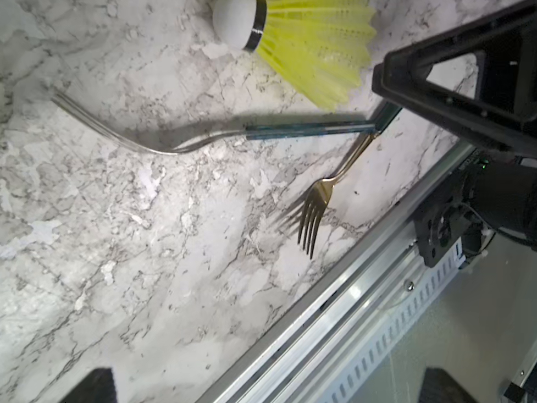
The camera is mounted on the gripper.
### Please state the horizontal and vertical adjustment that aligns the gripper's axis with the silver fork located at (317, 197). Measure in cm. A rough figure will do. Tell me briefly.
It's 4 centimetres right and 5 centimetres down.

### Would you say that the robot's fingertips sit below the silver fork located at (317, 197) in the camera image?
Yes.

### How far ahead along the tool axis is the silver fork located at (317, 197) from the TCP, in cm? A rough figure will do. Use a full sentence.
Depth-wise, along the approach, the silver fork located at (317, 197) lies in front of the fingers by 17 centimetres.

